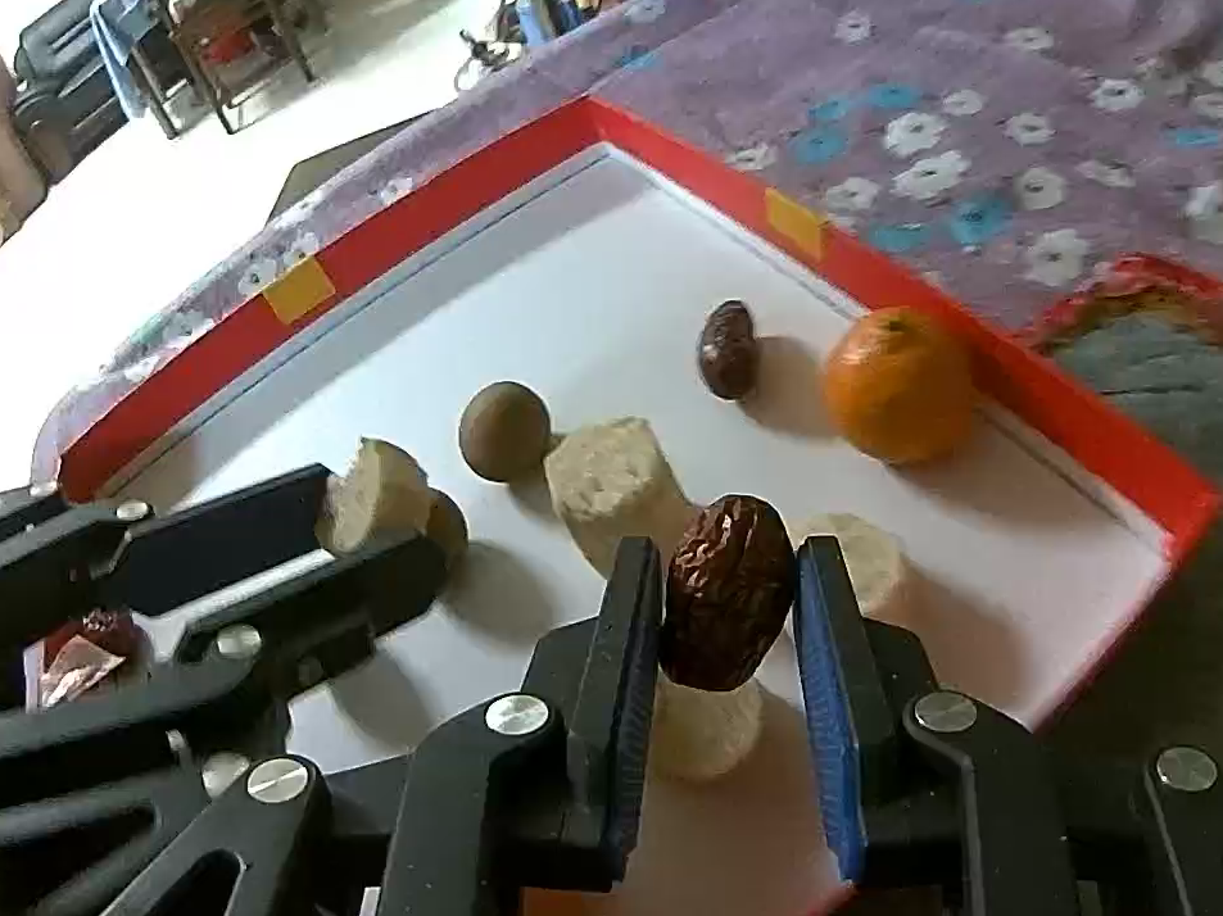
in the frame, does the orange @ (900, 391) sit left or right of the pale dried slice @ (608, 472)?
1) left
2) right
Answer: 2
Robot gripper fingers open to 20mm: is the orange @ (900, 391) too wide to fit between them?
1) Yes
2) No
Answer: 1
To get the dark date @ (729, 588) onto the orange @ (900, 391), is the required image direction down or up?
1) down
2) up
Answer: 2
